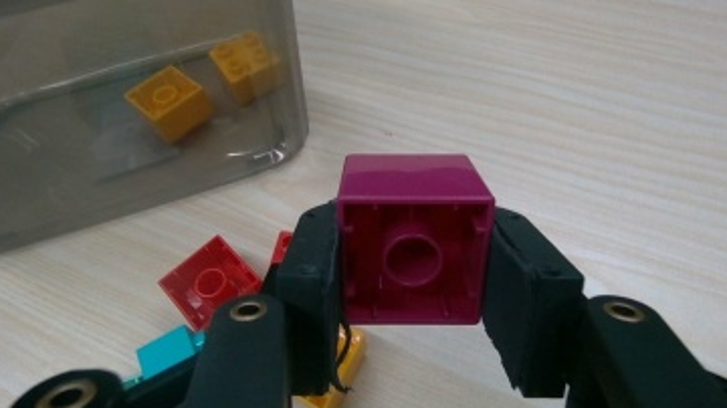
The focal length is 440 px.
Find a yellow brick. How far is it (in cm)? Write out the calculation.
Position in the image: (170, 99)
Opposite edges: (150, 79), (194, 126)
Apparent size = sqrt((194 - 150)**2 + (126 - 79)**2) = 64 px
True size ~ 3.6 cm
Depth = focal length * true size / apparent size = 440 * 3.6 / 64 = 24.8 cm
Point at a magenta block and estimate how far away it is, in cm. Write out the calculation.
Position in the image: (414, 202)
Opposite edges: (342, 238), (487, 238)
Apparent size = 487 - 342 = 145 px
True size ~ 3.0 cm
Depth = focal length * true size / apparent size = 440 * 3.0 / 145 = 9.1 cm
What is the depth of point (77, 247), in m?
0.22
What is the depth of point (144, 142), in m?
0.25
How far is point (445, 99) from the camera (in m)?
0.26
